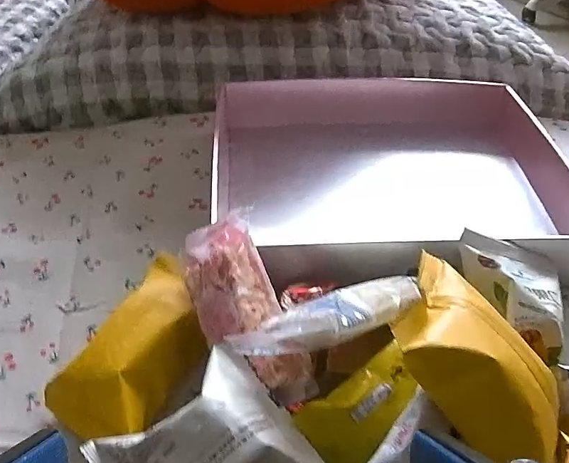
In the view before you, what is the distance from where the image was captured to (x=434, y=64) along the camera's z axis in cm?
47.1

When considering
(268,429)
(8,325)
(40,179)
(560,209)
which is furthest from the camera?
(40,179)

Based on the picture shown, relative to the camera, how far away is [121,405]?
0.231m

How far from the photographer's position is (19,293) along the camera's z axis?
326 millimetres

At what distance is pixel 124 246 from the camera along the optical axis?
13.92 inches

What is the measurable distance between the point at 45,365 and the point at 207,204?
162mm

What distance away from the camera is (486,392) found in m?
0.192

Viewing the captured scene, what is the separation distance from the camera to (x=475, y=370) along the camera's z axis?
19.0 centimetres

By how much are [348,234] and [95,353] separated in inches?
7.26

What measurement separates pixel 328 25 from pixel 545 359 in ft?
1.162

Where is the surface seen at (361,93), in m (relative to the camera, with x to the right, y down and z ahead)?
(0.066, -0.118, 0.438)

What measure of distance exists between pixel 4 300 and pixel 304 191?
226 mm

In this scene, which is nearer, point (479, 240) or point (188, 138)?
point (479, 240)

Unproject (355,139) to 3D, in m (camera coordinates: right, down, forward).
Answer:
(0.060, -0.077, 0.437)

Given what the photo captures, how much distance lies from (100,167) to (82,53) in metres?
0.123

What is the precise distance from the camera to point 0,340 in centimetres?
29.7

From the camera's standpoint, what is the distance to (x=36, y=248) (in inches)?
14.06

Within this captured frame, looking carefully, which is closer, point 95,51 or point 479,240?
point 479,240

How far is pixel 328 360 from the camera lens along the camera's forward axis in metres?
0.240

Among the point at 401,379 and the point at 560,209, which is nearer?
the point at 401,379

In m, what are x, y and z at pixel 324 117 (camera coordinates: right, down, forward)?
(0.035, -0.098, 0.450)

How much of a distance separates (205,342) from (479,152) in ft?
0.951

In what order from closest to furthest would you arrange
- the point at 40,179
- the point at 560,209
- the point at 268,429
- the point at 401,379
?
the point at 268,429
the point at 401,379
the point at 560,209
the point at 40,179
